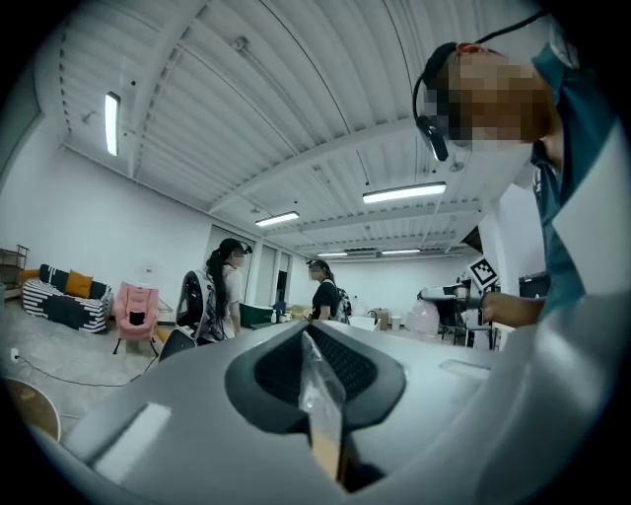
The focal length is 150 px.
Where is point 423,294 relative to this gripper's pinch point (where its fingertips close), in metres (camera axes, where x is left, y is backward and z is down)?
(-0.247, -0.182, 0.046)

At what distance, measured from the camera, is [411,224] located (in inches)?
135.13

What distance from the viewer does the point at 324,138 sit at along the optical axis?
152.8cm

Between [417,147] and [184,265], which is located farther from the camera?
[184,265]

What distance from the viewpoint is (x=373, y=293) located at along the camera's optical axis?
17.787 ft

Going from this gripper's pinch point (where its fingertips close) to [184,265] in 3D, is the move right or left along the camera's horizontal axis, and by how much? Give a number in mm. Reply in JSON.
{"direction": "left", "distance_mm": 2905}

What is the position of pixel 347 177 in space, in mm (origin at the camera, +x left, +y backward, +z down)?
(-535, -2153, -1170)

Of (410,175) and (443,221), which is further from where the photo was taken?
(443,221)

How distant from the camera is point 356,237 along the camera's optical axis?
463.5 cm

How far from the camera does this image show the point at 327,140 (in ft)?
5.071

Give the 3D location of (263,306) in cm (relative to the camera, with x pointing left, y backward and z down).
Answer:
(172.5, -487.1, 190.4)

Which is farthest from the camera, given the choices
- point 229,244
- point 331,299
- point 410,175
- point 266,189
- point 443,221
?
point 443,221

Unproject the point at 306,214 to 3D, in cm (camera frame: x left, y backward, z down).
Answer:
(17.1, -345.9, -88.3)

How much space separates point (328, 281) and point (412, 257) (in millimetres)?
4944

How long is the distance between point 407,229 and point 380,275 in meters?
2.302

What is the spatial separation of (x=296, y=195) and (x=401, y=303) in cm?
520.9

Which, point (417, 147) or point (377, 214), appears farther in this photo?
point (377, 214)

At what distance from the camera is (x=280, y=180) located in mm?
2330

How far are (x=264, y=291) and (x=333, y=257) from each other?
291.1 cm

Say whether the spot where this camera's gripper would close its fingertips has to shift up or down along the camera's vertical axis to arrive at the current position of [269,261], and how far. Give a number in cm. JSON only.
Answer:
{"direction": "down", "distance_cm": 32.0}

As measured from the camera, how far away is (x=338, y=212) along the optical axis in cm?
325.0

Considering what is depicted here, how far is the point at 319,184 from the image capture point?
94.26 inches

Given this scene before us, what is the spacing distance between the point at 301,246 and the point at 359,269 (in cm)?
249.7

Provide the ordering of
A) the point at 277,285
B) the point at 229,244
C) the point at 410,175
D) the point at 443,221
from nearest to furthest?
the point at 229,244
the point at 410,175
the point at 443,221
the point at 277,285

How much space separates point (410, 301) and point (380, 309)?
1.189m

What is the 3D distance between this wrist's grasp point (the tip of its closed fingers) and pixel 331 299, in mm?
1320

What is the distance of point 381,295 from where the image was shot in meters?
5.293
